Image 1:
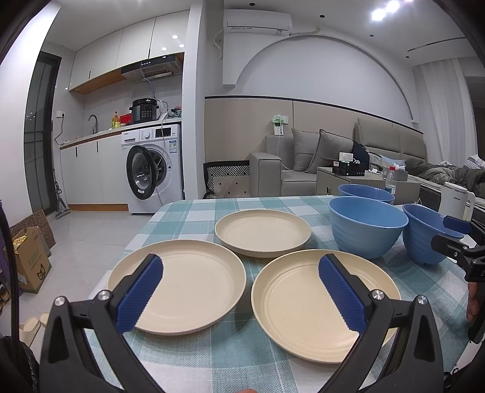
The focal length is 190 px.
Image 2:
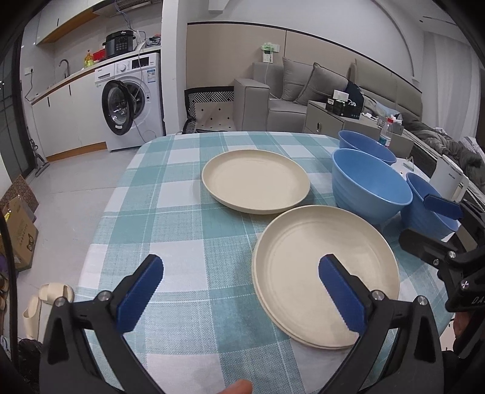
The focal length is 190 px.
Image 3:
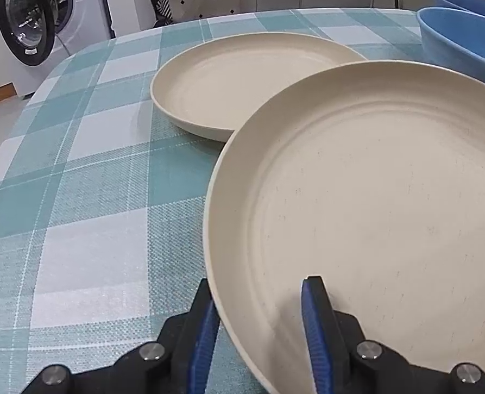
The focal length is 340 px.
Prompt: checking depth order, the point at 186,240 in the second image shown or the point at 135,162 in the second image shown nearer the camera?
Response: point at 186,240 in the second image shown

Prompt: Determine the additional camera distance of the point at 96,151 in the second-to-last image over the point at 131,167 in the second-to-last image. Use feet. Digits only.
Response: 3.6

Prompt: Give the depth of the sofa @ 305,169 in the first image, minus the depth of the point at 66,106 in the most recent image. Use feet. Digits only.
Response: 5.0

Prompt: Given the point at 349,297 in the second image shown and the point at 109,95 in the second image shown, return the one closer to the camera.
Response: point at 349,297 in the second image shown

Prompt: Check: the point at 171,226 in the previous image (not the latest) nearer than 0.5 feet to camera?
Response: no

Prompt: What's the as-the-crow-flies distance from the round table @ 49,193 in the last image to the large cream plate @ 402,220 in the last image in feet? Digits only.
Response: 0.8

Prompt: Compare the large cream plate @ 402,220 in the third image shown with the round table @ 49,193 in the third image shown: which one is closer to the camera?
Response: large cream plate

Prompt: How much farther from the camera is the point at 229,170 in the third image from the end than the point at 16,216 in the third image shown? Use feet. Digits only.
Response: 6.4

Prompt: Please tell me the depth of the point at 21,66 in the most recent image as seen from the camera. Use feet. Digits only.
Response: 4.3

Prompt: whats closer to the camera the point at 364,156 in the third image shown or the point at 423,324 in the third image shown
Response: point at 423,324 in the third image shown

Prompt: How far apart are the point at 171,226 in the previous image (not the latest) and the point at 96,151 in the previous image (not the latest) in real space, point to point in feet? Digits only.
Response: 6.4

